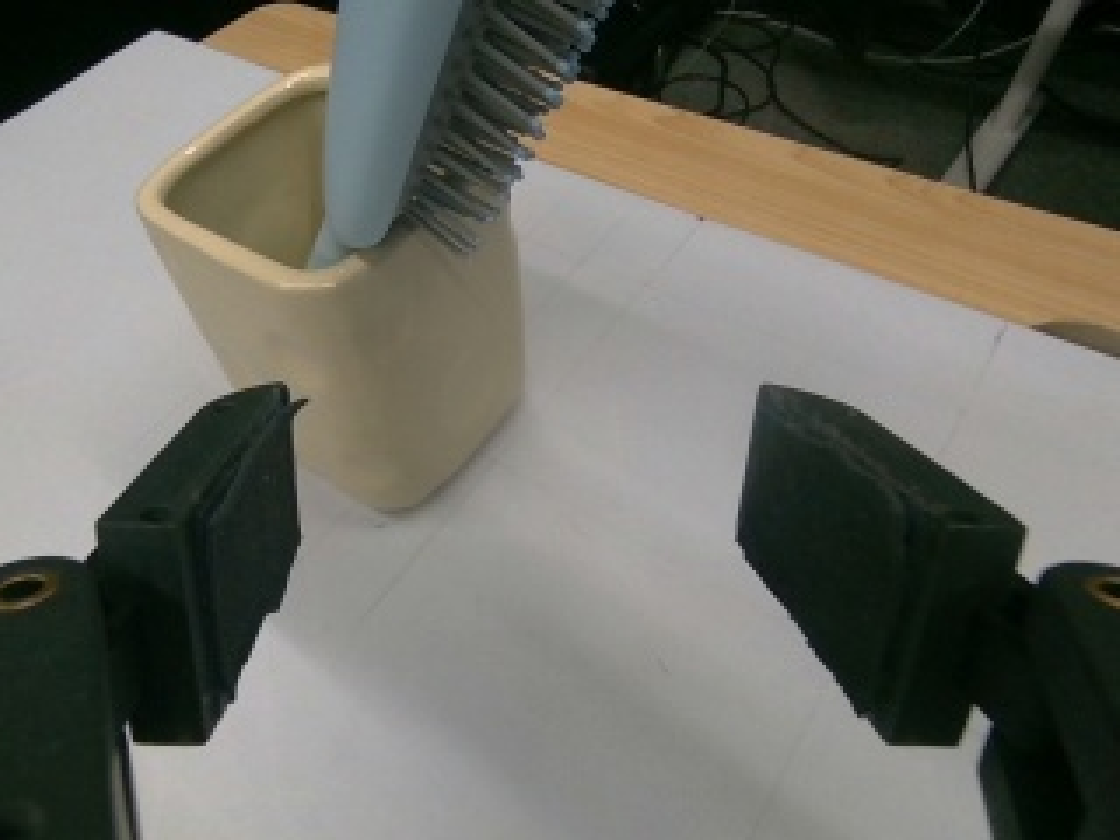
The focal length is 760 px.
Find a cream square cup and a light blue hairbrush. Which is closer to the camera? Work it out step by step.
Cream square cup: at (386, 334), depth ≈ 18.9 cm
Light blue hairbrush: at (453, 68), depth ≈ 14.0 cm
Depths: 14.0 < 18.9
Closer: light blue hairbrush
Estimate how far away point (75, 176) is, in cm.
40.7
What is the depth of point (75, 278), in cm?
35.5
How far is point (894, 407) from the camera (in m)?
0.258
